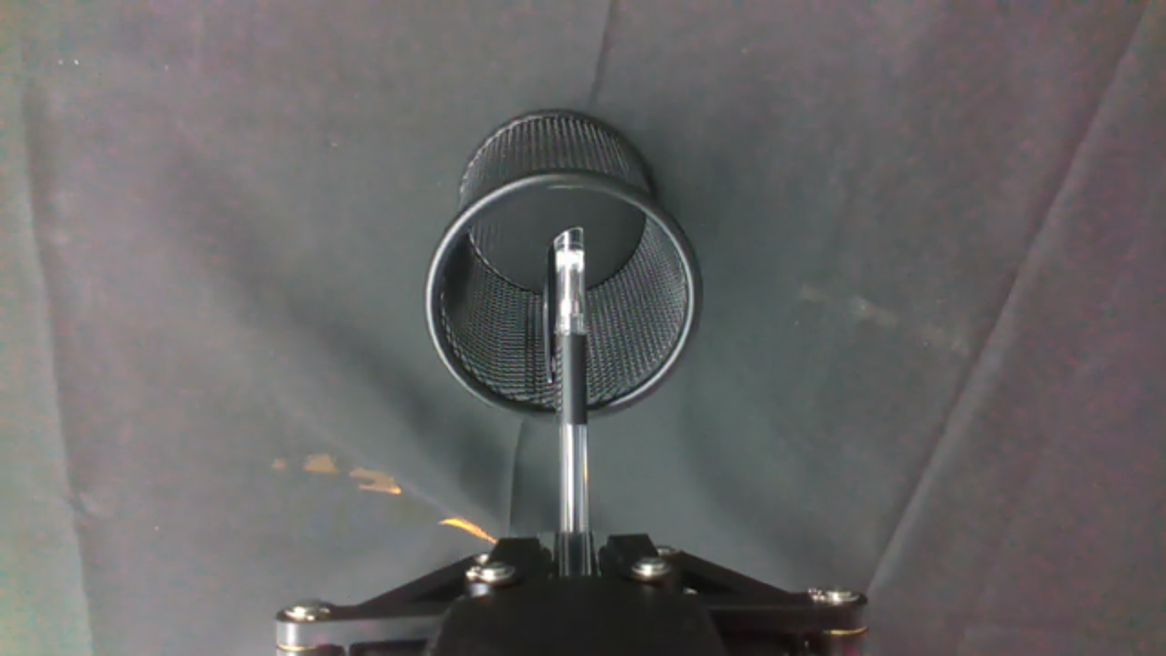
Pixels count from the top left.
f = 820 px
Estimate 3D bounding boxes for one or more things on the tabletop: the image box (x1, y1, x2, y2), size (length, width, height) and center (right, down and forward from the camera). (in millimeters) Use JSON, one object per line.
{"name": "black mesh pen holder", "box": [426, 111, 700, 415], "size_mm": [87, 86, 95], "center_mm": [-9, -28, 308]}

